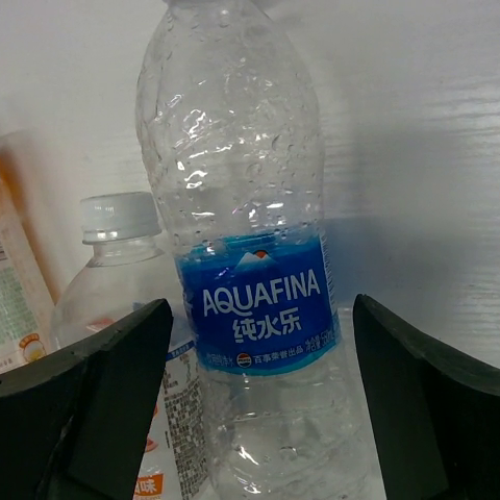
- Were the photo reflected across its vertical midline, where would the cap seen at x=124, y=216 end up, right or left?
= right
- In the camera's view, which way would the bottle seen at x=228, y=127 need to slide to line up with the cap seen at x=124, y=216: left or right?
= left
